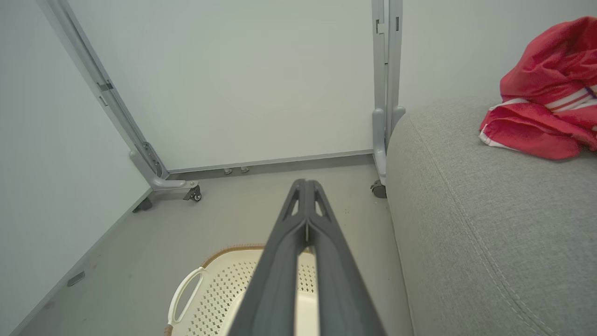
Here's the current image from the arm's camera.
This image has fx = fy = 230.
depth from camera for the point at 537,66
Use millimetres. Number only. 252
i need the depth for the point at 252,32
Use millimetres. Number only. 701
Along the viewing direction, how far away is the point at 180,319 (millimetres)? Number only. 409
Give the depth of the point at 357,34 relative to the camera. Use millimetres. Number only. 668
